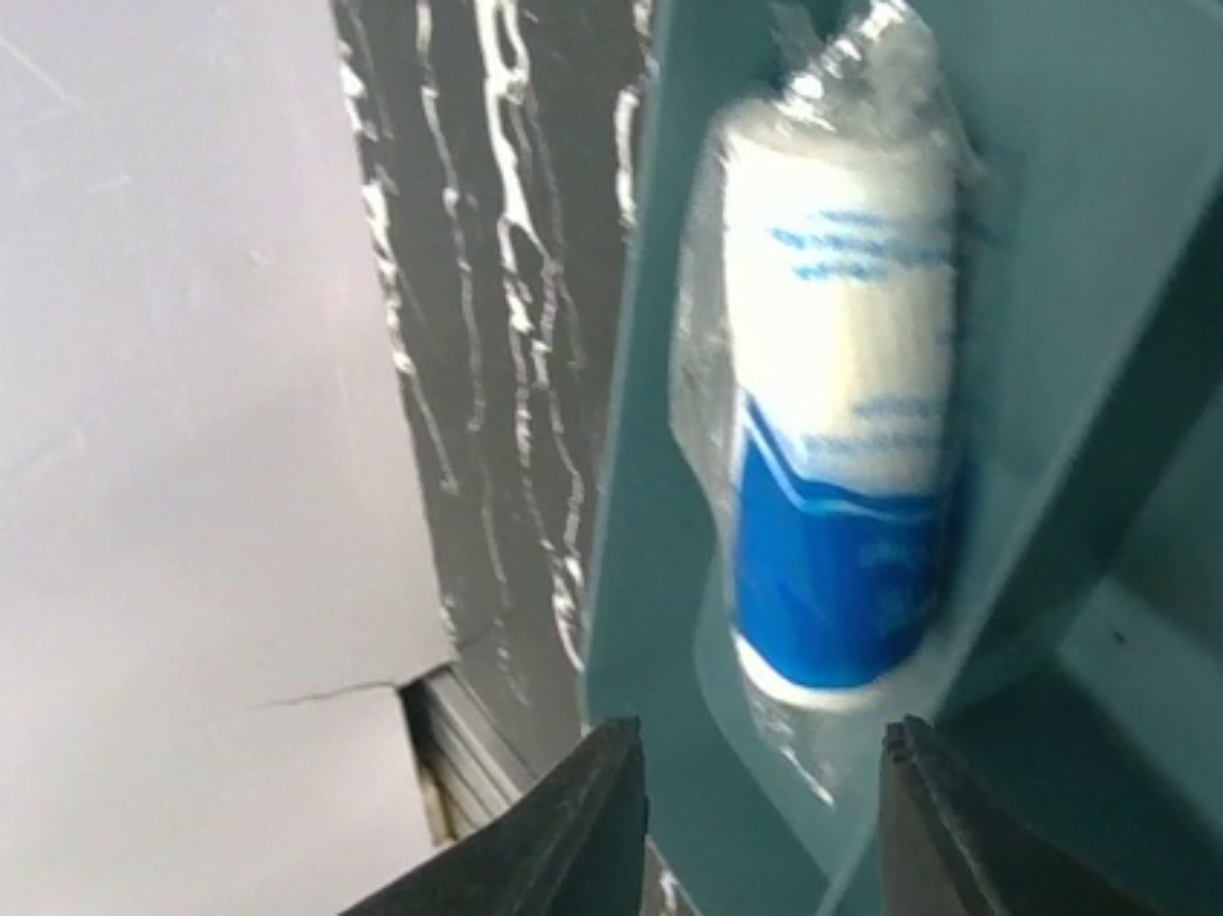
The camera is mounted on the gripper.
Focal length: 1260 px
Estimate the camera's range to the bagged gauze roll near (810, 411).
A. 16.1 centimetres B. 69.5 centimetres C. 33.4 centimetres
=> A.
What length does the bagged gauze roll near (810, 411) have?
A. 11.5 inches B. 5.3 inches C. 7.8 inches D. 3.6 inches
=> D.
